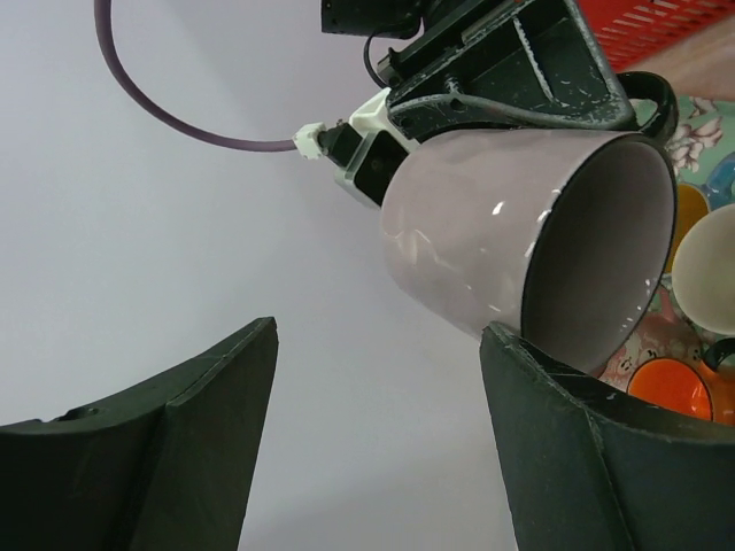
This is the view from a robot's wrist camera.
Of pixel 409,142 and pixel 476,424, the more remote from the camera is pixel 476,424.
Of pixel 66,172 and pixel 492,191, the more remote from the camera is pixel 66,172.
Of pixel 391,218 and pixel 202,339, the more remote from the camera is pixel 202,339.
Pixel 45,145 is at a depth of 0.615 m.
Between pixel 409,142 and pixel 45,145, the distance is 0.594 m.
